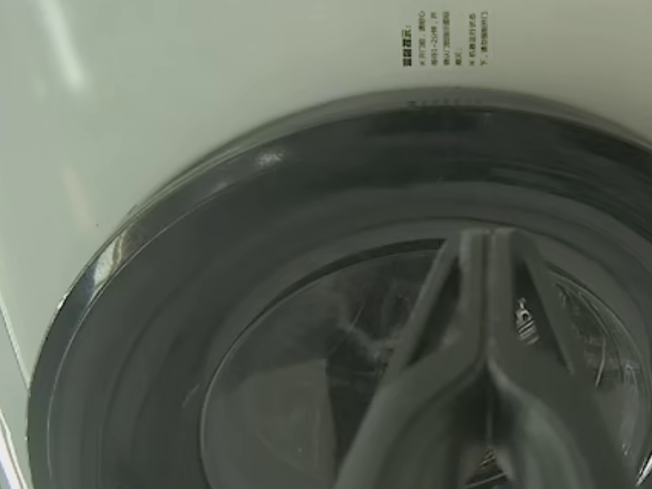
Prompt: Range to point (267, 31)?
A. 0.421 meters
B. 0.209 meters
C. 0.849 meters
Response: A

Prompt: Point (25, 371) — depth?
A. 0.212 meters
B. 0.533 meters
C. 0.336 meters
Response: B

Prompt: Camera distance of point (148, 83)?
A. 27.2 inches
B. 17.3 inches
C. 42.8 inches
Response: B

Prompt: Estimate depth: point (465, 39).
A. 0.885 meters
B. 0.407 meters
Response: B

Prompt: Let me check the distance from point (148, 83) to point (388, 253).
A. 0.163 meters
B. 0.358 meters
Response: A

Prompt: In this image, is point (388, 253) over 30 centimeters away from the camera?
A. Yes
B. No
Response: A

